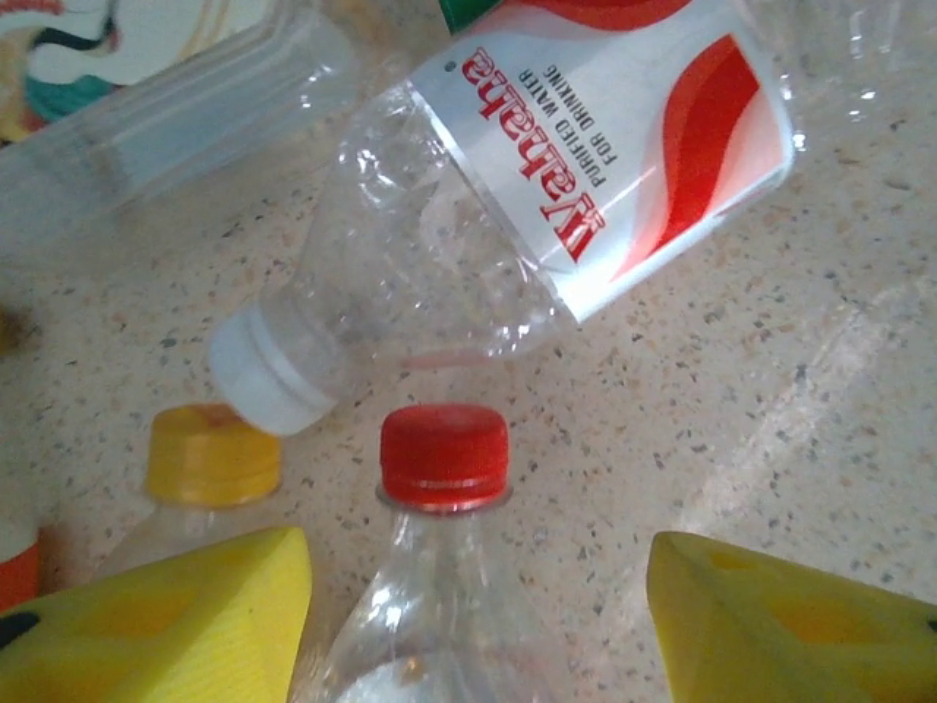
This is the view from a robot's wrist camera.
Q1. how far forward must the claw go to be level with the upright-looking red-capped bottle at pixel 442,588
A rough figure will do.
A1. approximately 2in

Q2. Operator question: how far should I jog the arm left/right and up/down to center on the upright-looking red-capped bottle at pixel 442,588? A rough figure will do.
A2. left 0in, then down 3in

